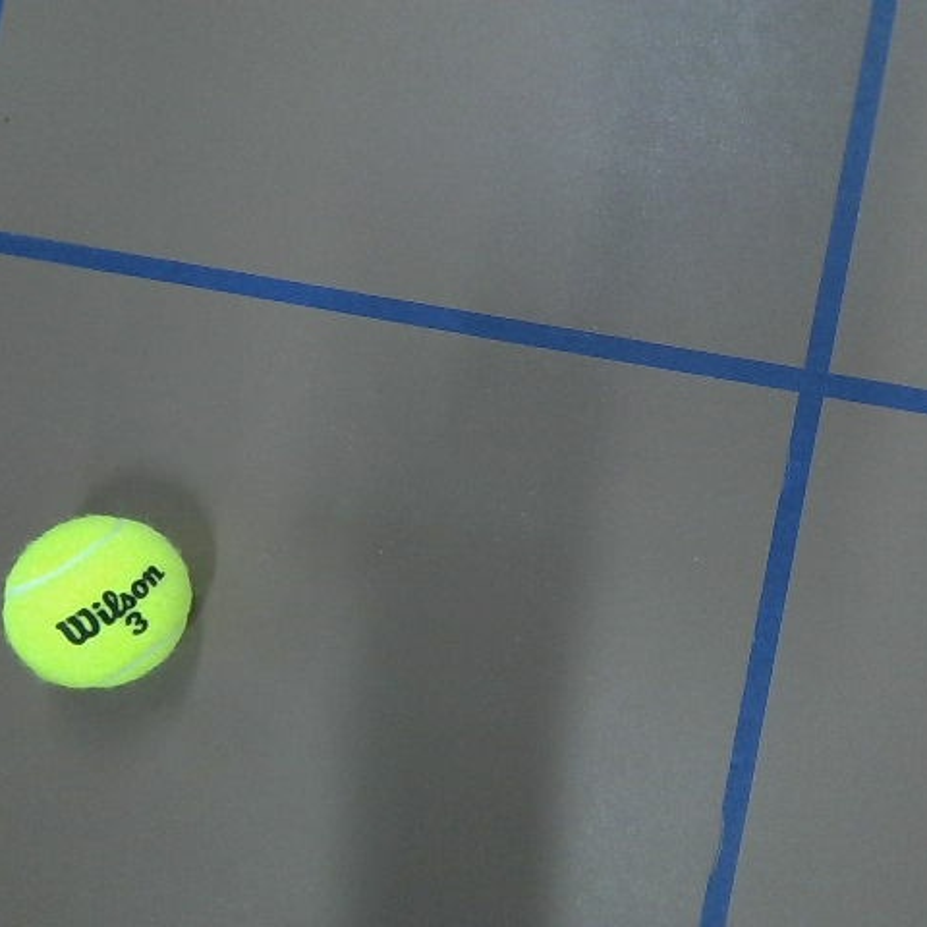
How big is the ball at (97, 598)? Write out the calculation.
Physical size ≈ 6.5 cm
Edges: (97, 516), (97, 686)
Size in pixels = 686 − 516 = 170 px
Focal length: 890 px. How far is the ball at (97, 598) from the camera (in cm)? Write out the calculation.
Distance from the camera = focal length × physical size ÷ size in pixels = 890 × 6.5 ÷ 170 = 34.0 cm
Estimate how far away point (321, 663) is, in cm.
38.6
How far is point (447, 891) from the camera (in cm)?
37.6
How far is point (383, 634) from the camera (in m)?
0.384
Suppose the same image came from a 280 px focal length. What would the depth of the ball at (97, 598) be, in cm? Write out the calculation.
Distance from the camera = focal length × physical size ÷ size in pixels = 280 × 6.5 ÷ 170 = 10.7 cm
